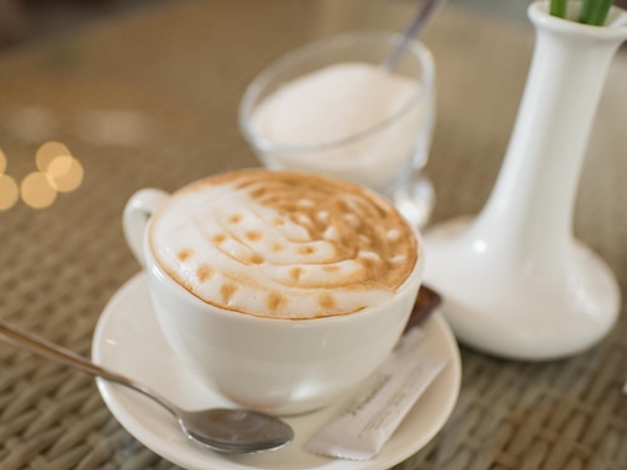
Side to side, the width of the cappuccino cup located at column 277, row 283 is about 11.6 cm.
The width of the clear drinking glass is 10.3 cm.
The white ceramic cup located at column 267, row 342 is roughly 9.5 cm across.
